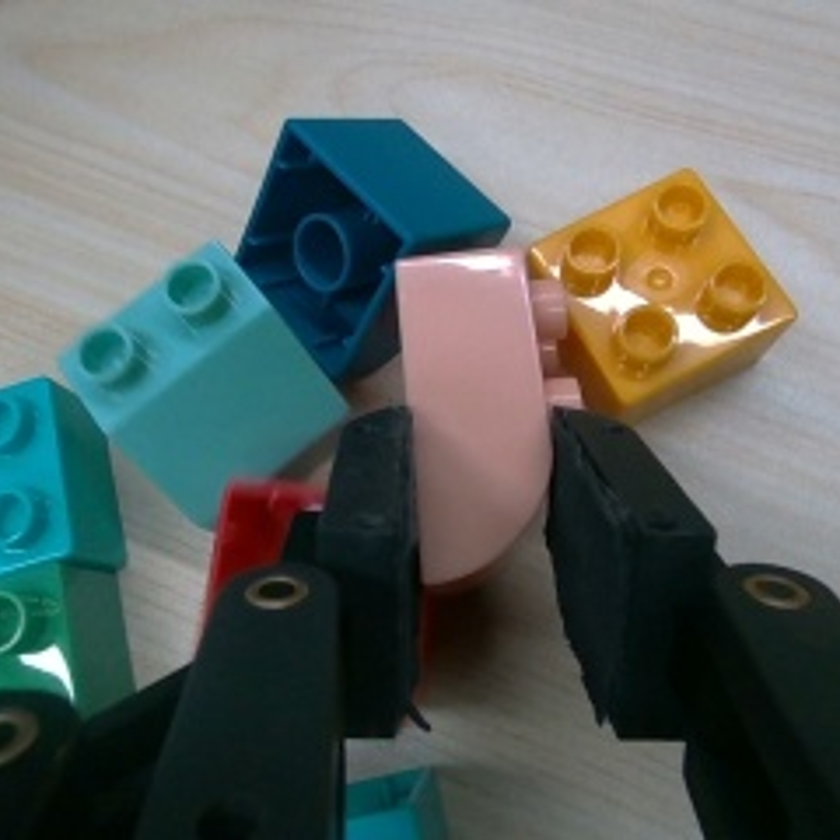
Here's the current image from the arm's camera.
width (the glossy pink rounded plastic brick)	21 mm
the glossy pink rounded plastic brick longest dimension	37 mm
